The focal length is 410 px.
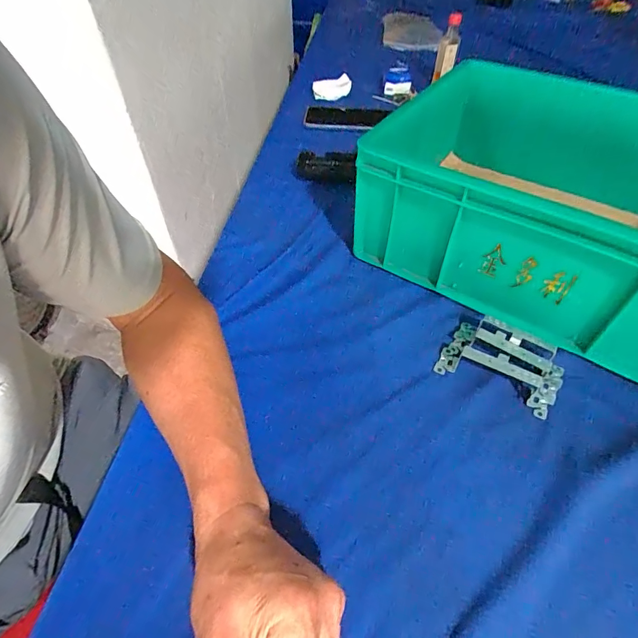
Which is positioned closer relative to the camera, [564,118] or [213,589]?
[213,589]

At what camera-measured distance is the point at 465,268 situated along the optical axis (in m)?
0.434

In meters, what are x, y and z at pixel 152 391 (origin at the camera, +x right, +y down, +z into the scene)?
(-0.135, 0.059, 0.331)

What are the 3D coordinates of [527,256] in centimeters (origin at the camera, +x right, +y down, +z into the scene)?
(19.3, -5.7, 37.8)

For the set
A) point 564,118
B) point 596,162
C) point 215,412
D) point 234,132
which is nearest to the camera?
point 215,412

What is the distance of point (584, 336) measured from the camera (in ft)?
1.321

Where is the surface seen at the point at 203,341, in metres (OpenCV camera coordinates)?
(-0.099, 0.020, 0.349)

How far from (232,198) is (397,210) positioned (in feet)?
2.336

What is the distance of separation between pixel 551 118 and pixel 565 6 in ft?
4.056

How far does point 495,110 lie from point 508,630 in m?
0.585

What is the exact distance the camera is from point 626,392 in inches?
15.13

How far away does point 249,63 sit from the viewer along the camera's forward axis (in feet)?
3.279

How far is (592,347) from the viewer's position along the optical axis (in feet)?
1.303

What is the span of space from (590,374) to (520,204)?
186mm

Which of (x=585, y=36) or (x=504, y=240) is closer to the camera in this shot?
(x=504, y=240)

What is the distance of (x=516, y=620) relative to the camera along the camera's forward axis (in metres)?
0.272

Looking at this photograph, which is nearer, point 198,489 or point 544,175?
point 198,489

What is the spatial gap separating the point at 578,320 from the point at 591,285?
0.148ft

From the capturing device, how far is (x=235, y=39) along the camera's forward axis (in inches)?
37.45

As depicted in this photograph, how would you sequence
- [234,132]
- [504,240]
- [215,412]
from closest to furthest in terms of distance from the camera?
[215,412]
[504,240]
[234,132]

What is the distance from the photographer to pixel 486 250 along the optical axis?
400 mm

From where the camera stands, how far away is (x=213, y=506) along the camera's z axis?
0.880 feet

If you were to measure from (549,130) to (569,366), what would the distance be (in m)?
0.372
